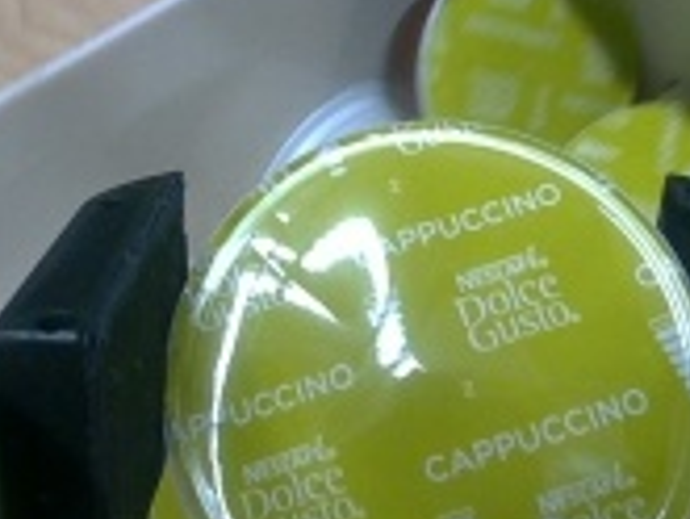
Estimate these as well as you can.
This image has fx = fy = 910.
Q1. distance from camera to the green-foil coffee capsule at (445, 395)?
A1. About 7.4 cm

Q2. I'm wondering how far the point at (219, 98) is from the point at (152, 290).
A2. About 9.3 cm

Q3. What's the range from the camera to the white box at (135, 98)?
A3. About 15.2 cm

Q4. The point at (219, 98) — depth?
A4. About 16.8 cm

Q5. Which has the lower depth value, the point at (152, 290) or the point at (10, 236)?
A5. The point at (152, 290)

Q6. Guess how far the point at (503, 378) is from the lens.
A6. About 7.4 cm

Q7. How far does the white box at (135, 98) sit from the green-foil coffee capsule at (445, 395)?
A7. About 9.8 cm

